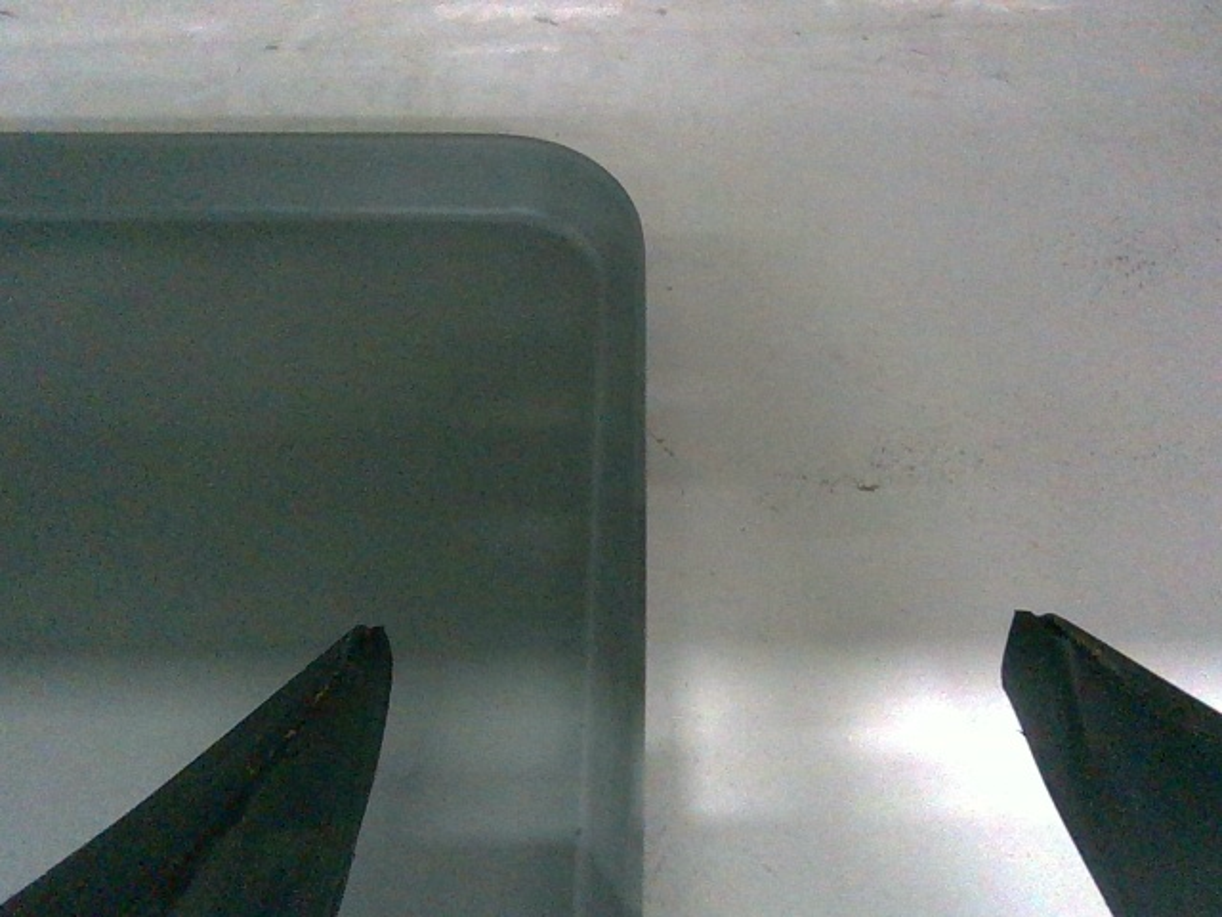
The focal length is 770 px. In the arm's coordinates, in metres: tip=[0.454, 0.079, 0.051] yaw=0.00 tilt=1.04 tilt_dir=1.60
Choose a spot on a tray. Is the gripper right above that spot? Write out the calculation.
Tray: pixel (325, 377)
Going straight down, the gripper lands at: (688, 697)
Error right in the image ≈ -0.074 m
Error up in the image ≈ 0.065 m
Image right, in the arm's axes = (cos(yaw), sin(yaw)) = (cos(0.00), sin(0.00)) = (1.000, 0.000)
Image up, in the arm's axes = (-sin(yaw), cos(yaw)) = (0.000, 1.000)
Move = error right × image right + error up × image up = -0.074 × (1.000, 0.000) + 0.065 × (0.000, 1.000) = (-0.074, 0.065) m
New position = tip + move = (0.454, 0.079) + (-0.074, 0.065) = (0.380, 0.144) m
Distance to move = √((-0.074)² + 0.065²) = 0.098 m
Lined up (within 0.02 m)? 0.098 ≥ 0.02, so no
